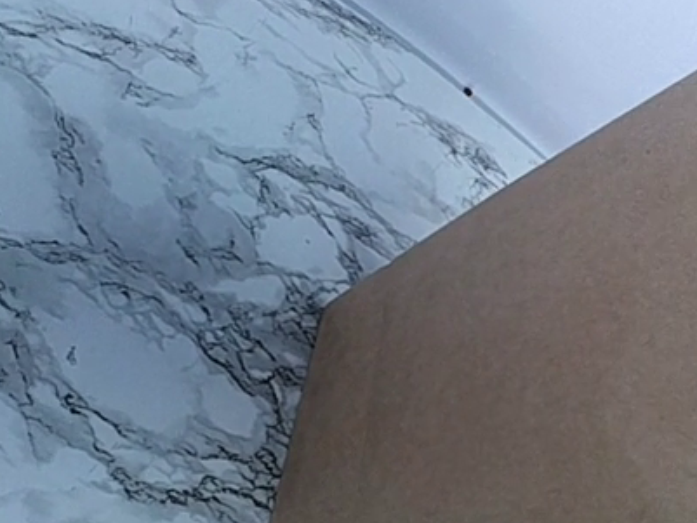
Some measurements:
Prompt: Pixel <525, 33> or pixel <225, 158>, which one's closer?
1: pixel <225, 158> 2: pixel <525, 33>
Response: 1: pixel <225, 158>

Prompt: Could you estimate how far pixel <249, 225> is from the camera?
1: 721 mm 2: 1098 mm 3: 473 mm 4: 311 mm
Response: 4: 311 mm

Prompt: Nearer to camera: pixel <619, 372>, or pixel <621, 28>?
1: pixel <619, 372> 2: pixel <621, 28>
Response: 1: pixel <619, 372>

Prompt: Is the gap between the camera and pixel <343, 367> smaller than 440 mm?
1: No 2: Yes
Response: 2: Yes

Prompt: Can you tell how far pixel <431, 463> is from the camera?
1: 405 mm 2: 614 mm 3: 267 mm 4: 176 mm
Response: 4: 176 mm

